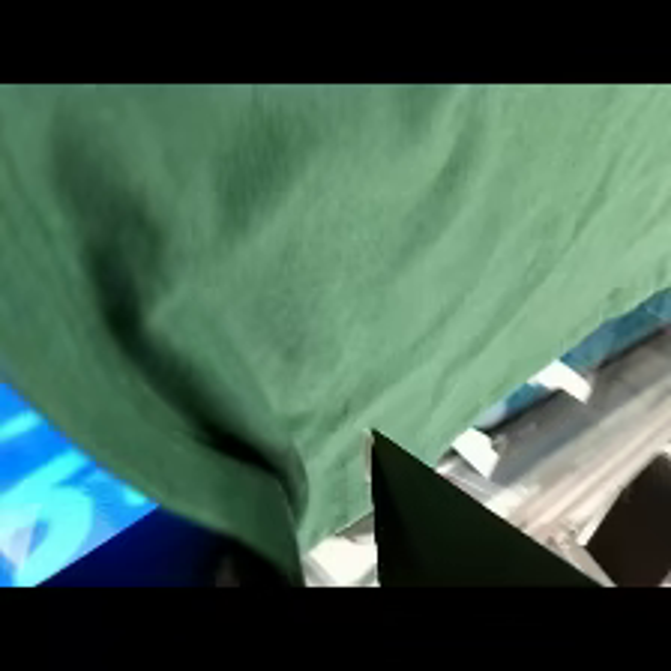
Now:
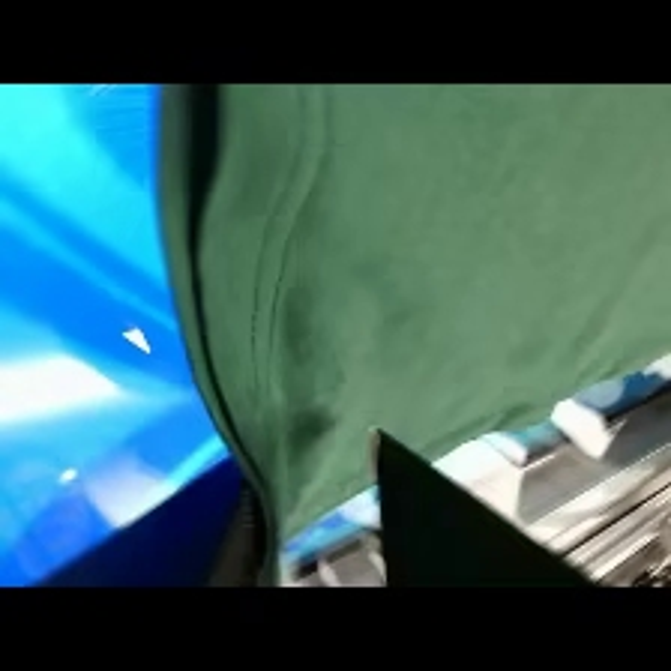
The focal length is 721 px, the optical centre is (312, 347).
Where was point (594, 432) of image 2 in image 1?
[476, 444]
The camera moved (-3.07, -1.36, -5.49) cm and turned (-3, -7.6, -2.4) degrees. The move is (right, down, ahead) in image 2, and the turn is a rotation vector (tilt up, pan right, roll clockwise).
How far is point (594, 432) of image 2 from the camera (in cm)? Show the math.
Match in image 1: (476, 444)
Lens distortion: small
Corrected for the turn = (476, 444) rotated by (3, 7.6, 2.4) degrees = (575, 418)
Shift in x = 575 - 594 = -19 px
Pixels from centre = 575 - 312 = 263 px
Depth = (focal length * move right - pixels from centre * move ahead) / shift = (721 * (-3.07) - 263 * (-5.49)) / (-19) = (-2213.47 - (-1443.87)) / (-19) = -769.6 / (-19) = 40.5 cm
